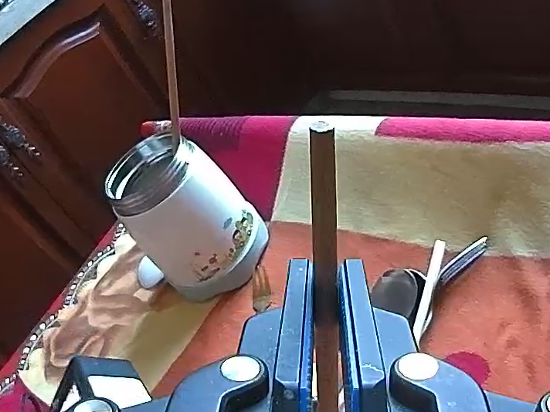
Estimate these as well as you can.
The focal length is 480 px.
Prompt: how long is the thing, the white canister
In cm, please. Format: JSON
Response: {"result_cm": 15.3}

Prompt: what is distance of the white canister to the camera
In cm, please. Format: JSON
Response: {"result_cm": 36.1}

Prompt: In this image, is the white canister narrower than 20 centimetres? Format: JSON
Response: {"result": true}

